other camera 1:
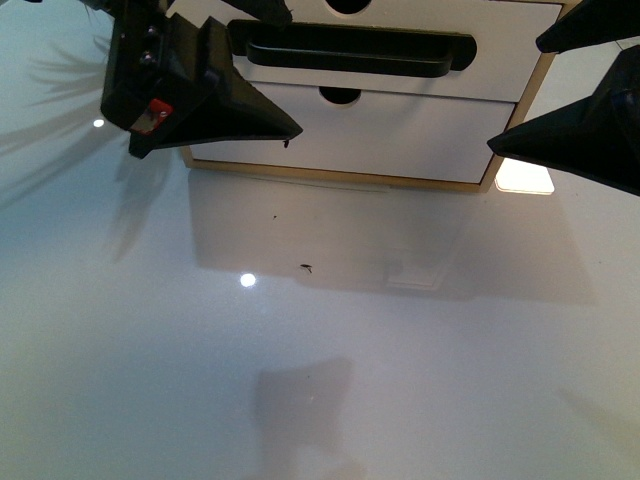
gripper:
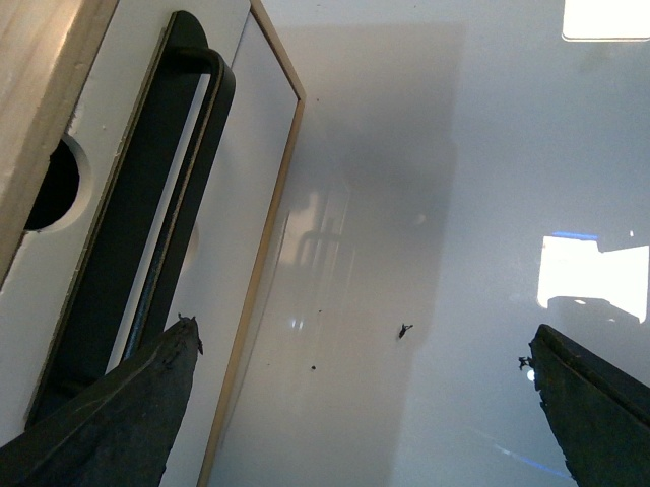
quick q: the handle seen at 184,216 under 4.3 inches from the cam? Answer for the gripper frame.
no
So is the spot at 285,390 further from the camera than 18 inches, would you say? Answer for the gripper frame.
no
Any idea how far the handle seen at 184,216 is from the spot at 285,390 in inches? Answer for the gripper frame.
That's roughly 7.5 inches.
